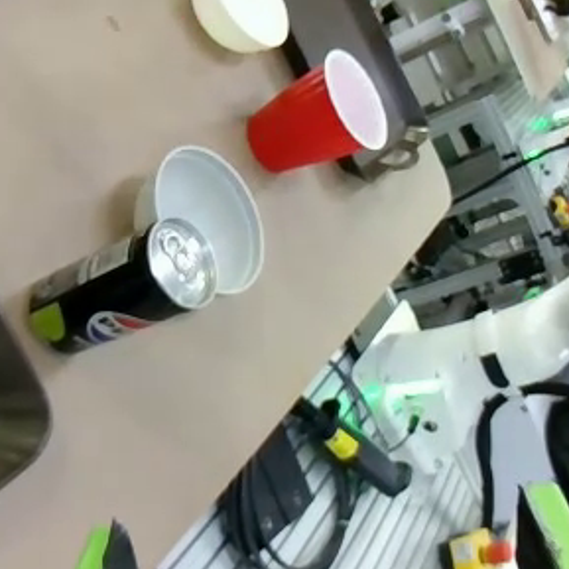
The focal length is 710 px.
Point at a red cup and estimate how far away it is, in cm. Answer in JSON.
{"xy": [327, 117], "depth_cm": 59.8}
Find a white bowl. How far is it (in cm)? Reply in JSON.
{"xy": [241, 10], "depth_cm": 64.6}
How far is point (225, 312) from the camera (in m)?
0.581
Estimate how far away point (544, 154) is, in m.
2.294
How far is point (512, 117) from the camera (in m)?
2.371
